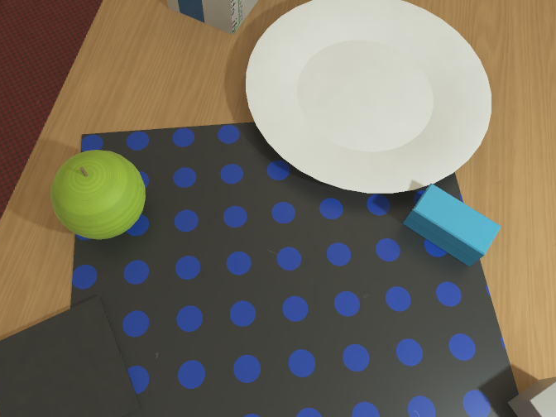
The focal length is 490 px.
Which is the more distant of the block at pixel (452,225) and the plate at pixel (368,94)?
plate

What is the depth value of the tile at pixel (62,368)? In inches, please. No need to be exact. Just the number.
14

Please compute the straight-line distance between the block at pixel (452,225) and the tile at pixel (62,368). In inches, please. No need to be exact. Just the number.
12

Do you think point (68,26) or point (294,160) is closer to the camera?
point (294,160)

